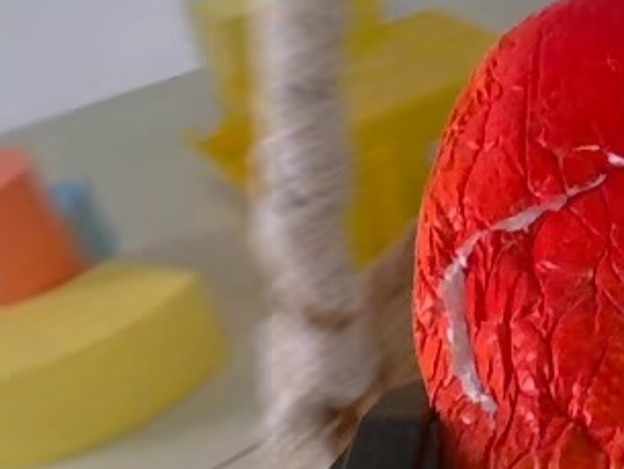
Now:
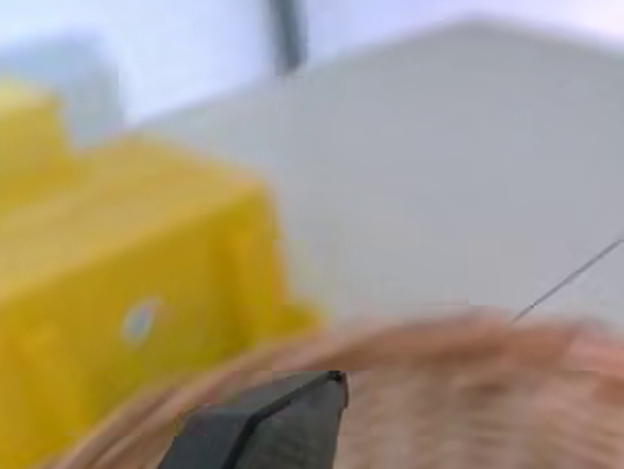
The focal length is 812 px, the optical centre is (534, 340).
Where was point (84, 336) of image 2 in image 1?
[403, 157]
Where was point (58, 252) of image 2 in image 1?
[389, 92]
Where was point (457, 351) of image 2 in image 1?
out of view
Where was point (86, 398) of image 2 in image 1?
[399, 204]
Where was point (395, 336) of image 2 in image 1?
out of view
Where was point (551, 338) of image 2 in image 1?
out of view
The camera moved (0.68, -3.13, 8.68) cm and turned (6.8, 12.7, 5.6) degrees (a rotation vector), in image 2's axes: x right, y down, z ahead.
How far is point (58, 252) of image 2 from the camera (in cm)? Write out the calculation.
Match in image 1: (389, 92)
Lens distortion: too large to triangulate
Estimated depth ≈ 28.8 cm
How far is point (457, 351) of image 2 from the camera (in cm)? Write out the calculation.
Match in image 1: out of view, so can't triangulate
Estimated depth ≈ 20.6 cm
